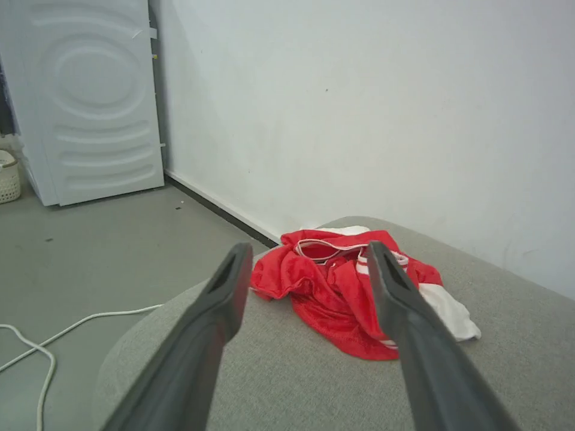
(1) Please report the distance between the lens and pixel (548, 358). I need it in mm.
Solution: 268 mm
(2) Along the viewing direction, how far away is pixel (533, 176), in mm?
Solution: 479 mm
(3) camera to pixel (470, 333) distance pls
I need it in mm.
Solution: 281 mm
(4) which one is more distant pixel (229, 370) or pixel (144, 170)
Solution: pixel (144, 170)
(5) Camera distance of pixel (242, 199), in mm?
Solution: 1189 mm
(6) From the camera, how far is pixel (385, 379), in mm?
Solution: 257 mm
